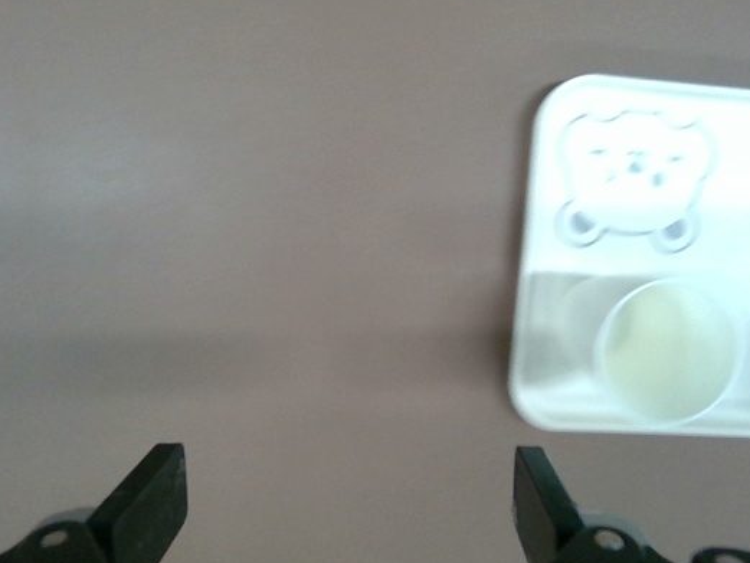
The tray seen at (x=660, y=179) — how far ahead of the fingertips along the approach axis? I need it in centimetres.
19.5 centimetres

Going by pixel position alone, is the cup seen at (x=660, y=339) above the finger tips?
yes

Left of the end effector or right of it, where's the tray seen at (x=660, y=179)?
right

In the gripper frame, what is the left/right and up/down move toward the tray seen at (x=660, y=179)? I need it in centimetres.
18.3 centimetres right, then 10.0 centimetres up

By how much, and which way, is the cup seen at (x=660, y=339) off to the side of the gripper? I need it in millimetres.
187 millimetres right

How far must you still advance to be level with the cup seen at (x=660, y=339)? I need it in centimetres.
19.3 centimetres

